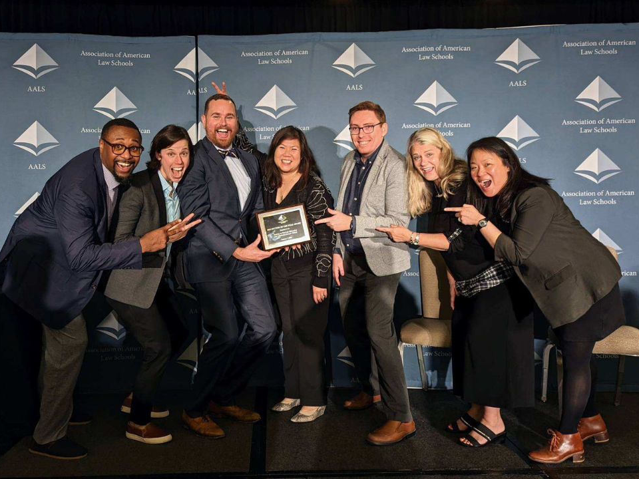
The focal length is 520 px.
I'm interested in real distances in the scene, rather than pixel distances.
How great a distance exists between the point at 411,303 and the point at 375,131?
1.48 metres

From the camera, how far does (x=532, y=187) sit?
2621mm

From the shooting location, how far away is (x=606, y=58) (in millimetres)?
3826

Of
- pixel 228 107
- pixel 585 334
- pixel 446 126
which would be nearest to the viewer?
pixel 585 334

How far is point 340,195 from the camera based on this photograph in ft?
10.7

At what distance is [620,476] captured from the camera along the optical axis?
256 centimetres

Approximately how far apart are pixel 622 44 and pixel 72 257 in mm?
3982

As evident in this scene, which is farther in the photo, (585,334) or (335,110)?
(335,110)

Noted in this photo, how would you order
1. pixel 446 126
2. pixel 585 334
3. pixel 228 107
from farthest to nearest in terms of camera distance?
pixel 446 126, pixel 228 107, pixel 585 334

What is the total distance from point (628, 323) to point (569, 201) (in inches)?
39.9

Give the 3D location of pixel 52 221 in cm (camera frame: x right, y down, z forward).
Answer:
(-135, -9, 265)

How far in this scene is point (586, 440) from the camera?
2.95 metres

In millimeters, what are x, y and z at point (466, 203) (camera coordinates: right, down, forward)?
(804, -195, 2833)

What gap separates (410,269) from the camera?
156 inches

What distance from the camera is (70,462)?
8.98 ft

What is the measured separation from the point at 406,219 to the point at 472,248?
414 millimetres

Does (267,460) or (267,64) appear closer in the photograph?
(267,460)

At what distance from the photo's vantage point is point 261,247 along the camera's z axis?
302 cm

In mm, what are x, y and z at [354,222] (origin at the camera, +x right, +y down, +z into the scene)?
(203, -98, 3004)

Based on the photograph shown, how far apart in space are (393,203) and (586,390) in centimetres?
141

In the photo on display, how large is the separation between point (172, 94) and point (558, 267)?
294cm

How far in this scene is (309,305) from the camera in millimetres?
3141

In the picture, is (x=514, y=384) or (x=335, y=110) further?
(x=335, y=110)
